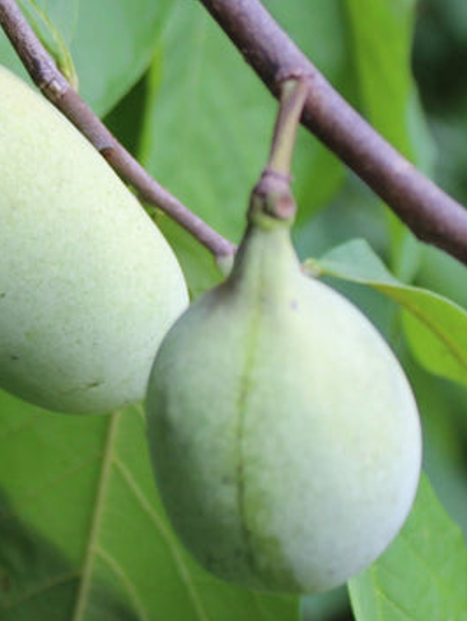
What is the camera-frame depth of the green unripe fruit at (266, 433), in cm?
66.1
